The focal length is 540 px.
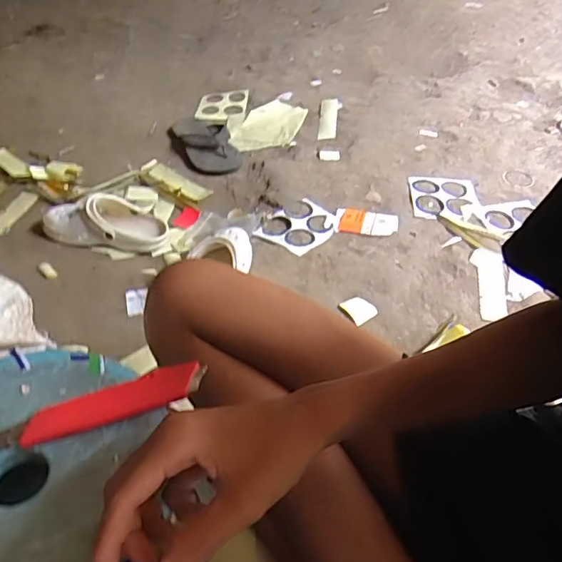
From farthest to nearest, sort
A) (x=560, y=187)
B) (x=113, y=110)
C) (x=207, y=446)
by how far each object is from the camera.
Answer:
(x=113, y=110), (x=560, y=187), (x=207, y=446)

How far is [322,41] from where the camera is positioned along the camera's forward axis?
1.705m

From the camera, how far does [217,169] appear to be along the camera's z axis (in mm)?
1215

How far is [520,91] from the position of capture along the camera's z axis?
1.456m

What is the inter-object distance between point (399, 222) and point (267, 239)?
0.251 m

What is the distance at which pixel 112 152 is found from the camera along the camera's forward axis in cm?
131.1

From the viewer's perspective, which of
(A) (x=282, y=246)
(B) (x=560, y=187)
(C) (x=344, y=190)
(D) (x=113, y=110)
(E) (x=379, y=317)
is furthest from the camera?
(D) (x=113, y=110)

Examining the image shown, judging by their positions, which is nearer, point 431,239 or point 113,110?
point 431,239

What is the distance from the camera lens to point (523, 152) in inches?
48.44

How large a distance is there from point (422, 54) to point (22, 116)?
1.167 m

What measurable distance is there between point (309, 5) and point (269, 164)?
107.7 centimetres

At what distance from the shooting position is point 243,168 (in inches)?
47.37

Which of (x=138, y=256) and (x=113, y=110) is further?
(x=113, y=110)

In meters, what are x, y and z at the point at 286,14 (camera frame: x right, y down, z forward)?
(0.019, -0.938, 1.909)

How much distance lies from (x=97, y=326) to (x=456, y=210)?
0.701 meters

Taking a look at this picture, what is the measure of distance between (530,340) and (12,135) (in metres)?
1.450

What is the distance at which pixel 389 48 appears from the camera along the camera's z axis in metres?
1.651

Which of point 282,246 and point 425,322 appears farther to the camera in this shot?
point 282,246

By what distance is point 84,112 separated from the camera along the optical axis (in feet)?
4.815

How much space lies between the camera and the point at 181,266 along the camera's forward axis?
0.565 m

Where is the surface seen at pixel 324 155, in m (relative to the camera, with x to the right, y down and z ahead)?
(0.098, -0.279, 1.206)

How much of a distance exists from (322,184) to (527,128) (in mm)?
573

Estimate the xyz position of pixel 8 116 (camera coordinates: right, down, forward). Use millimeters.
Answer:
(-734, -442, 1458)
